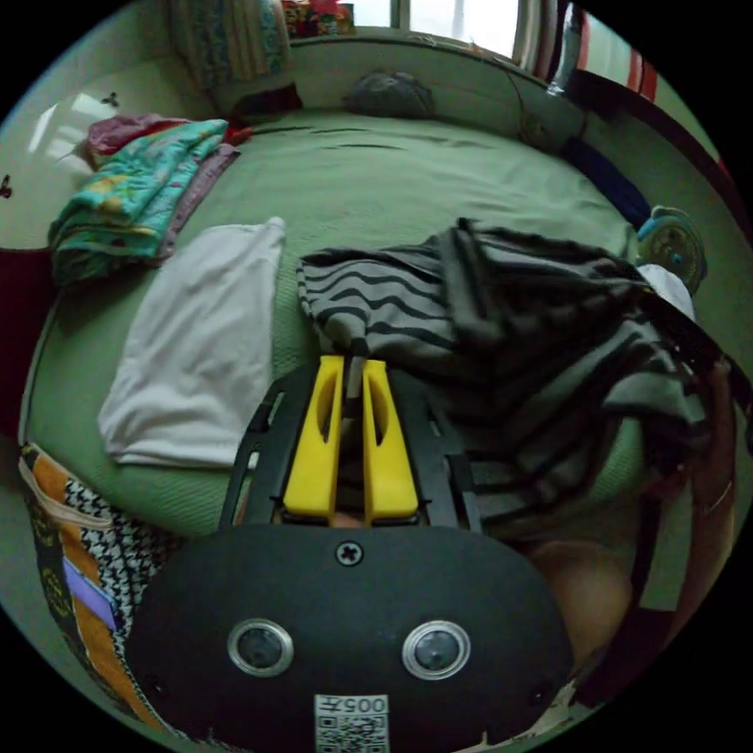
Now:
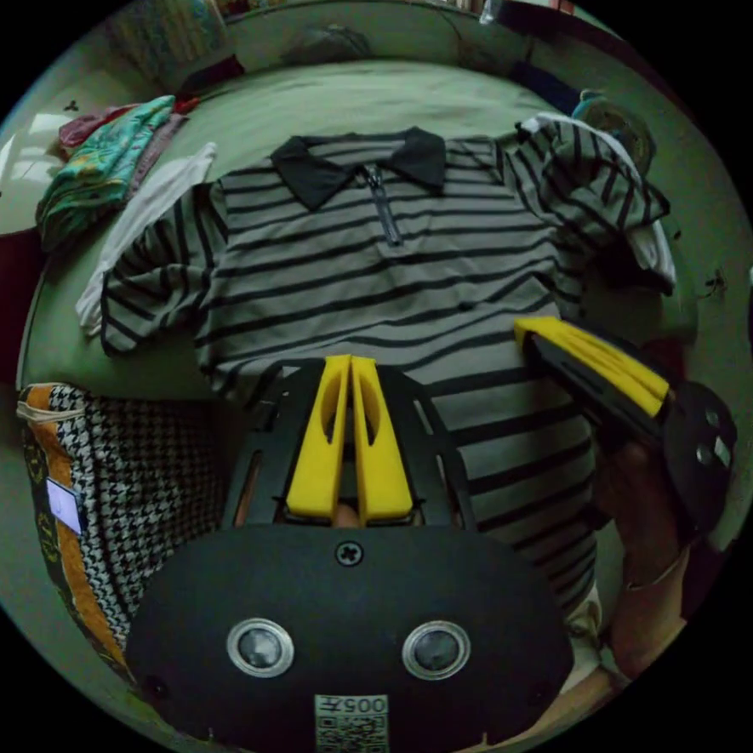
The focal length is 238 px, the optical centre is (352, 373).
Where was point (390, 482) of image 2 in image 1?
moved
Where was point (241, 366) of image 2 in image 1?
hidden
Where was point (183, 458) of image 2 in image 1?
hidden
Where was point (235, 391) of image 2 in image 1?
hidden
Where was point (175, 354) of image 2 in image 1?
hidden
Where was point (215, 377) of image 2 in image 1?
hidden
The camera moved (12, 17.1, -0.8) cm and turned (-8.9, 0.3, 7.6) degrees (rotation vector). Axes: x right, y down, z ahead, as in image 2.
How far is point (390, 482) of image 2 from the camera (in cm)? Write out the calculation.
Match in image 1: it moved, so can't triangulate
Depth ≈ 6.8 cm
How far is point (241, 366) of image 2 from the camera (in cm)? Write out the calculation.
Match in image 1: hidden, so can't triangulate
Depth ≈ 20.5 cm
